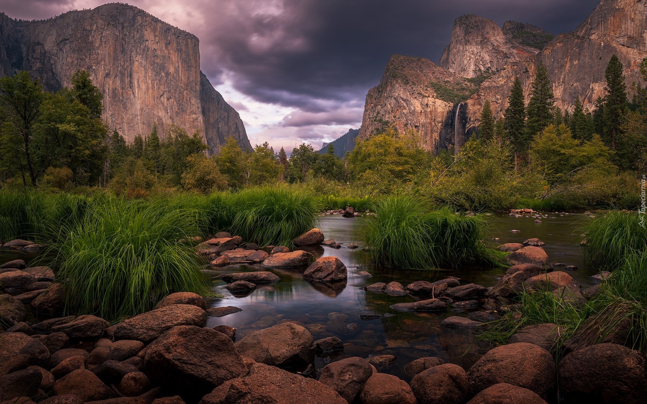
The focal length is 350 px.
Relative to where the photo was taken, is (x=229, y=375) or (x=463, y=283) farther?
(x=463, y=283)

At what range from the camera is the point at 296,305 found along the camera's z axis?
18.8 ft

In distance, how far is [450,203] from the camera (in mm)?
12703

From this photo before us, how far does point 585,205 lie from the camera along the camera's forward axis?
27688mm

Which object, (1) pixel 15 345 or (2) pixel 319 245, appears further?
(2) pixel 319 245

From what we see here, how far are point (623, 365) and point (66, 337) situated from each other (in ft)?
16.9

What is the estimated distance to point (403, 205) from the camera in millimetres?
8664

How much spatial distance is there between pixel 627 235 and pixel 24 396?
31.6 feet

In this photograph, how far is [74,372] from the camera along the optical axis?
2.93m

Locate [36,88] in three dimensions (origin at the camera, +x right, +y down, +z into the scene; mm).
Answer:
(-27475, -10910, 33875)

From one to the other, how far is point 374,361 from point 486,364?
3.76 feet

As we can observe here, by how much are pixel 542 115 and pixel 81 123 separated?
73764 mm

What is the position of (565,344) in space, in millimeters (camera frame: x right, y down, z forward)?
(2211, 1302, 3238)

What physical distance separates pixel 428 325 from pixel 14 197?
42.0ft

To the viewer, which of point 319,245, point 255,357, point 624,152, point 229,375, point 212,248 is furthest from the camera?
point 624,152

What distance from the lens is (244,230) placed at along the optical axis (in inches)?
443

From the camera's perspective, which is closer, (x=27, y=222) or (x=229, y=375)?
(x=229, y=375)

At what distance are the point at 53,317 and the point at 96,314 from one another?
64cm

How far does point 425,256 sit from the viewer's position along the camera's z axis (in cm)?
820

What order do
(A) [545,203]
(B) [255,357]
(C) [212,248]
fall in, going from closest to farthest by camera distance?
(B) [255,357] → (C) [212,248] → (A) [545,203]

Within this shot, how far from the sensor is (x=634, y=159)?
182ft

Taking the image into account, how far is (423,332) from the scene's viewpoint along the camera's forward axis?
4.60 metres

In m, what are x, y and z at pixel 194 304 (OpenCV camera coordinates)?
(-1.75, 1.39, 4.80)
